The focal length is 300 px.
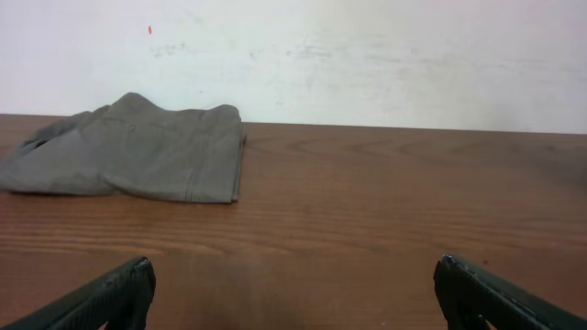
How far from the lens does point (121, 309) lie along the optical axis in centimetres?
7.8

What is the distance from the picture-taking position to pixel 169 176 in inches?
15.25

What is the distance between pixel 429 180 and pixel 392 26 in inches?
11.00

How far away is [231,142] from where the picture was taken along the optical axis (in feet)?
1.454

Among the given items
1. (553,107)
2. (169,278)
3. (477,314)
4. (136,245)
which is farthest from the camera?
(553,107)

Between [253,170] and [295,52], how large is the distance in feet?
0.771

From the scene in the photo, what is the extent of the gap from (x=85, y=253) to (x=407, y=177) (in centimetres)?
42.7

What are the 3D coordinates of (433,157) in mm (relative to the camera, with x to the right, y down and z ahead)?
(246, -15, 528)

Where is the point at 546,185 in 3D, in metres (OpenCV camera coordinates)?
(0.404, 0.032, 0.475)

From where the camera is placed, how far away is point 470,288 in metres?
0.077

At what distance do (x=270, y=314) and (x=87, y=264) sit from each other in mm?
185

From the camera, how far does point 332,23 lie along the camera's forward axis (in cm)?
51.5

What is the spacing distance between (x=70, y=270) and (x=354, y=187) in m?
0.342

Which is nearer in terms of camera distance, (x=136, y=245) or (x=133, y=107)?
(x=136, y=245)

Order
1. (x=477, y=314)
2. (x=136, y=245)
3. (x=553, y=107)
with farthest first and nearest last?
(x=553, y=107) → (x=136, y=245) → (x=477, y=314)

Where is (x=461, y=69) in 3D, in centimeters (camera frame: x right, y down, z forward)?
(32.4, -18.8, 57.5)

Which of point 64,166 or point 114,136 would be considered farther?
point 114,136

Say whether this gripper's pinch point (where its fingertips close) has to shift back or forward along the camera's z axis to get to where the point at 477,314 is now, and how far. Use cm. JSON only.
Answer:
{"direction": "back", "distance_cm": 1.8}

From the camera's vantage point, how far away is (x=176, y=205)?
37.0 cm

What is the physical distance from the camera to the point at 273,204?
1.263 ft

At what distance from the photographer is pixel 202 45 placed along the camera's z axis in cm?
51.6

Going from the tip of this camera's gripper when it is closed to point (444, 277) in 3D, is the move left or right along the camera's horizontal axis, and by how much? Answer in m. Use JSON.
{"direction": "right", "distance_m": 0.046}

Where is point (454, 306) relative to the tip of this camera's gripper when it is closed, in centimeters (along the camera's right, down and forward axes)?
(4.7, 0.7, -1.0)

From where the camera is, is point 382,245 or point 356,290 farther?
point 382,245

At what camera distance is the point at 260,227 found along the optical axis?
34.7 centimetres

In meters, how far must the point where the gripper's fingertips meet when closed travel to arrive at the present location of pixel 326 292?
0.205

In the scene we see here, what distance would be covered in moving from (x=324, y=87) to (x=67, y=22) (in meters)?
0.446
